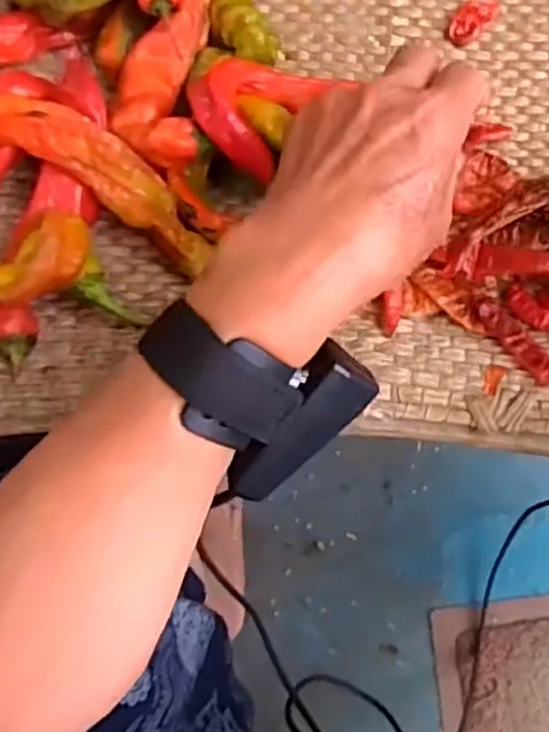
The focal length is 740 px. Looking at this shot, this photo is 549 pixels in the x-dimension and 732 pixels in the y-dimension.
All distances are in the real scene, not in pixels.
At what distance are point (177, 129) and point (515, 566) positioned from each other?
53.7cm

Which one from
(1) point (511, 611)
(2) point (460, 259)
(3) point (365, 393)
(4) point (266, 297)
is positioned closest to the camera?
(4) point (266, 297)

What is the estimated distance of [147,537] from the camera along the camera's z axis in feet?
0.845

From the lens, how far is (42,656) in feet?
0.811

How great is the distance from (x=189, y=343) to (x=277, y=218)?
5.4 centimetres

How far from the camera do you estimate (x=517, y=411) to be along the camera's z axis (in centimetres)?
33.7

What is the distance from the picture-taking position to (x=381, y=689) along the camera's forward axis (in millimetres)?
703

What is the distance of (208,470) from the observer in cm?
27.0

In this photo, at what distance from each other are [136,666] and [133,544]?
2.00 inches

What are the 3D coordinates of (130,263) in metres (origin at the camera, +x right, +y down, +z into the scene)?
(-0.072, -0.055, 0.408)

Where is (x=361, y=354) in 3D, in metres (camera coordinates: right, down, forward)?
(0.044, -0.006, 0.357)

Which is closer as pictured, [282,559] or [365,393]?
[365,393]

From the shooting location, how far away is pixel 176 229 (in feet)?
1.232

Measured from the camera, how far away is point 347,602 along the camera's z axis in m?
0.729

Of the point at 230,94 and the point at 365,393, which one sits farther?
the point at 230,94

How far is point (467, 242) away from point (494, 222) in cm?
1.7

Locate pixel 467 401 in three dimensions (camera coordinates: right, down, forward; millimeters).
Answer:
(93, 17, 342)

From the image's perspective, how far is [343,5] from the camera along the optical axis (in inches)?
16.62

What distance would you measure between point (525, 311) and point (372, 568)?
439mm

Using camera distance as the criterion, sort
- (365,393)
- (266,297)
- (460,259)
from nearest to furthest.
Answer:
1. (266,297)
2. (365,393)
3. (460,259)

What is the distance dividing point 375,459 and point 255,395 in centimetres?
51.1

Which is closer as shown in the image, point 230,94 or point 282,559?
point 230,94

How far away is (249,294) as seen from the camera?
0.837ft
